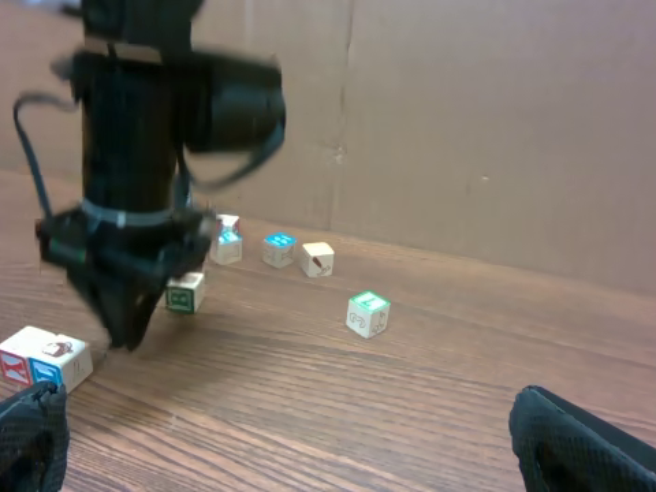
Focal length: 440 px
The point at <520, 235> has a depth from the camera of 0.590 meters.
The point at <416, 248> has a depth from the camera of 0.632 meters.
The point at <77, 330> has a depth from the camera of 0.393 meters.
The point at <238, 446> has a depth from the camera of 0.303 meters.
